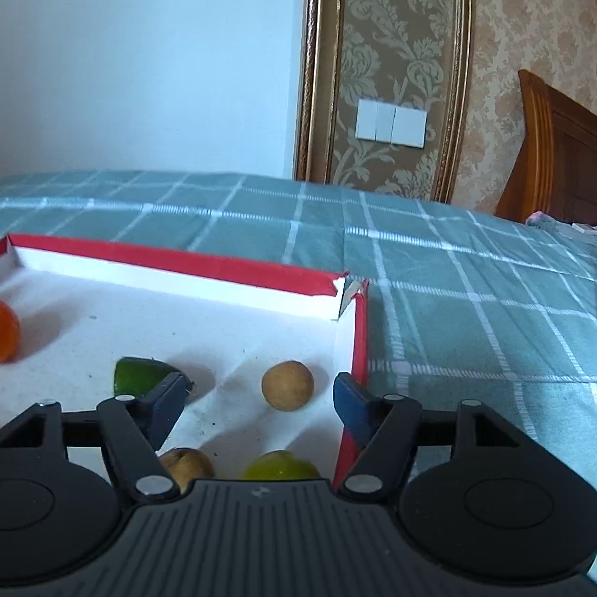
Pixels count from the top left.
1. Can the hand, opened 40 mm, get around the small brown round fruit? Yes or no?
yes
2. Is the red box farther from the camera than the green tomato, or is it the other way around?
The red box is the farther one.
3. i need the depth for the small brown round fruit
Somewhere near 170 mm.
